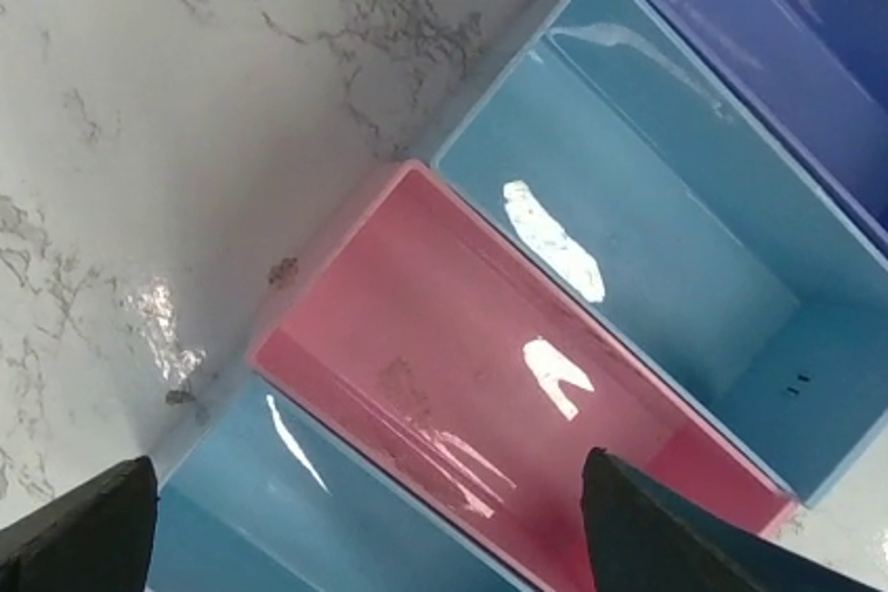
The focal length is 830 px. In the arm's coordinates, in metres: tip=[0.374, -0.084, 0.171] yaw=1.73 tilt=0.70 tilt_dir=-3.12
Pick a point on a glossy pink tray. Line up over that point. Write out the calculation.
Glossy pink tray: pixel (416, 334)
Going straight down, the gripper lands at: (320, 342)
Gap right in the image ≈ 0.037 m
Gap up in the image ≈ 0.001 m
Image right, in the arm's axes = (cos(yaw), sin(yaw)) = (cos(1.73), sin(1.73)) = (-0.159, 0.987)
Image up, in the arm's axes = (-sin(yaw), cos(yaw)) = (-0.987, -0.159)
Move = gap right · image right + gap up · image up = 0.037 · (-0.159, 0.987) + 0.001 · (-0.987, -0.159) = (-0.007, 0.036) m
New position = tip + move = (0.374, -0.084) + (-0.007, 0.036) = (0.367, -0.048) m
Length of the move = √((-0.007)² + 0.036²) = 0.037 m
Already lined up (within 0.02 m)? 0.037 ≥ 0.02, so no
